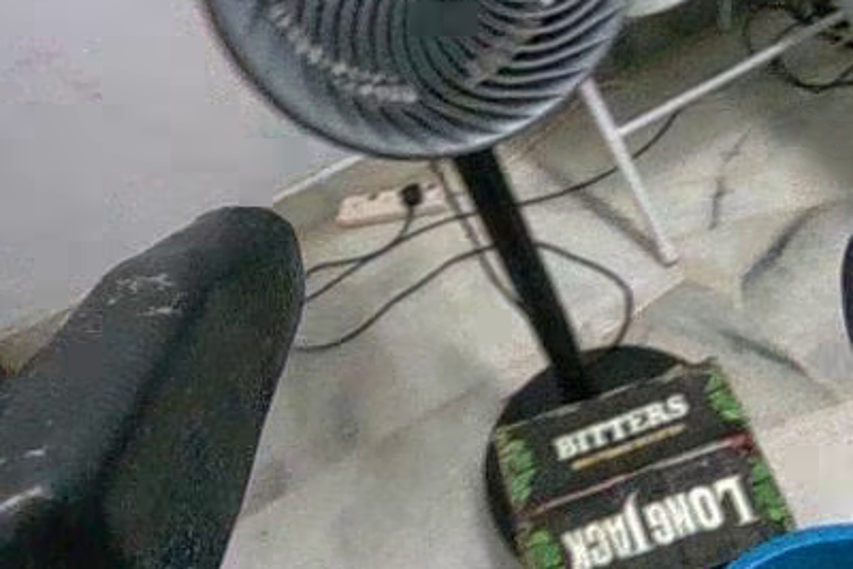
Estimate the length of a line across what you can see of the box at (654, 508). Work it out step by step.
True size ≈ 23.0 cm
Edge pixels: (518, 555), (769, 469)
Size in pixels = √((769 − 518)² + (555 − 469)²) = 265 px
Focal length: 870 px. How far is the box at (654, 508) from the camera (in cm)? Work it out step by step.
Depth = focal length × true size ÷ size in pixels = 870 × 23.0 ÷ 265 = 75.5 cm
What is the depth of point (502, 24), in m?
0.511
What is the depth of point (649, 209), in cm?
110.9
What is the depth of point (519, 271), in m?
0.763
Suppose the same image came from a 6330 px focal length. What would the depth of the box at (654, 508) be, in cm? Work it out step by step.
Depth = focal length × true size ÷ size in pixels = 6330 × 23.0 ÷ 265 = 549.4 cm
